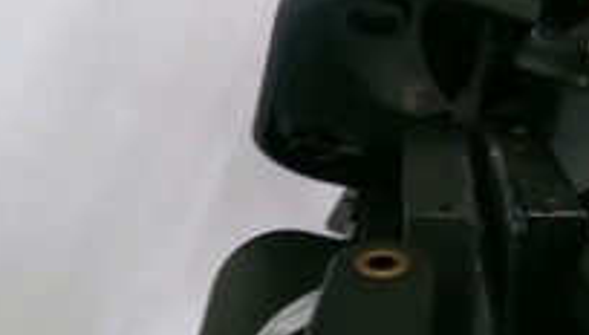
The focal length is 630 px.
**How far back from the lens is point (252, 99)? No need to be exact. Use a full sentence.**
The distance between the lens and point (252, 99) is 25 cm.

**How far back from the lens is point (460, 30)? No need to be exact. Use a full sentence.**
The distance between the lens and point (460, 30) is 8 cm.

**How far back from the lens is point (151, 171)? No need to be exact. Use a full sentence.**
The distance between the lens and point (151, 171) is 23 cm.

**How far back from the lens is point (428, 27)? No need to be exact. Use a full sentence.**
The distance between the lens and point (428, 27) is 8 cm.

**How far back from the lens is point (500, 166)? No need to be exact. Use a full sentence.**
The distance between the lens and point (500, 166) is 8 cm.

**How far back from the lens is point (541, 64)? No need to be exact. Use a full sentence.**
The distance between the lens and point (541, 64) is 8 cm.

